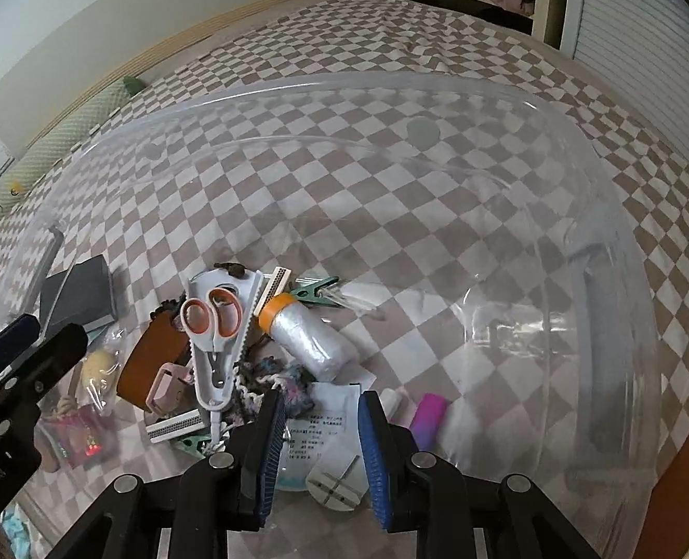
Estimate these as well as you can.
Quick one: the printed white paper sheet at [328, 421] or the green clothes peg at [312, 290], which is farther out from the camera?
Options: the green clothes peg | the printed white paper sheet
the green clothes peg
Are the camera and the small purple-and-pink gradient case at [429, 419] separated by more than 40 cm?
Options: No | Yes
No
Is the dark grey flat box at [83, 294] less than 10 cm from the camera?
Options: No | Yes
No
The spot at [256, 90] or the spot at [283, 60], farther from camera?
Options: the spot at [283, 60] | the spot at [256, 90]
the spot at [283, 60]
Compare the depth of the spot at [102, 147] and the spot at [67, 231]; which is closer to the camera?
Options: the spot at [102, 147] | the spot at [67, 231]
the spot at [102, 147]
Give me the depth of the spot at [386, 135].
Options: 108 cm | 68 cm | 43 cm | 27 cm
43 cm
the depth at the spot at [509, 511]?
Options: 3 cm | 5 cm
5 cm
